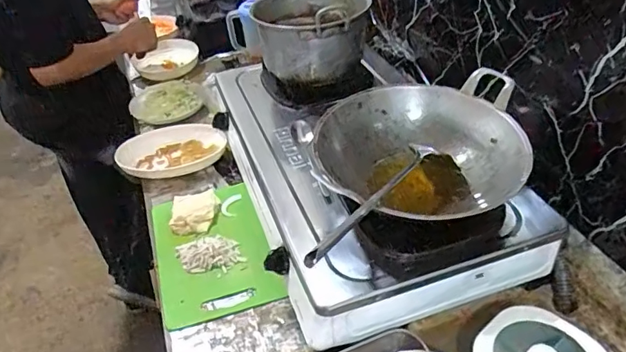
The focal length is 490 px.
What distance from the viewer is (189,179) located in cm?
102.4

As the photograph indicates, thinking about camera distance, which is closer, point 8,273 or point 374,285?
point 374,285

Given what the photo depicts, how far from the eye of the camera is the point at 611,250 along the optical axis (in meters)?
0.698

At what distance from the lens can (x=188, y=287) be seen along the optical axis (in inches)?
31.71

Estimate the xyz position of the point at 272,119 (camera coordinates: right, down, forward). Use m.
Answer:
(-0.085, -0.117, 1.011)

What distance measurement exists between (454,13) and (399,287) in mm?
533

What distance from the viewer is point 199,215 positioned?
91.8 cm

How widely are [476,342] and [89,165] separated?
1.233 meters

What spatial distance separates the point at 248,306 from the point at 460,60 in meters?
0.576

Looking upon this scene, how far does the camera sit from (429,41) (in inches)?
40.72

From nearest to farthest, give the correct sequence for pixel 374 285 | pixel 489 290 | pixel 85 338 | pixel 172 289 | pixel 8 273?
pixel 374 285 < pixel 489 290 < pixel 172 289 < pixel 85 338 < pixel 8 273

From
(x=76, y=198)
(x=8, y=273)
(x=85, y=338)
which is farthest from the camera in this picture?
(x=8, y=273)

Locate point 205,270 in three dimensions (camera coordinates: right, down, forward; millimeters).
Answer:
(-183, 160, 830)

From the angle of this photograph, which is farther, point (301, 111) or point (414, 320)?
point (301, 111)

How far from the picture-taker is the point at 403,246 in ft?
2.254

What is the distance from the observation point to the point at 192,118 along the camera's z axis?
3.999ft

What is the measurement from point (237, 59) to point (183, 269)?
804 millimetres

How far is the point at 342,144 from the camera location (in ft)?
2.506

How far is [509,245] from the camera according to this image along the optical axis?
0.693 m

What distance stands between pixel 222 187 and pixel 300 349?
1.351 ft

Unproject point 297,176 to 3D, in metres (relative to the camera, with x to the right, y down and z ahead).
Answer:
(-0.027, 0.000, 0.849)

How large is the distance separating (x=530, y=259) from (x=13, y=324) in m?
1.859
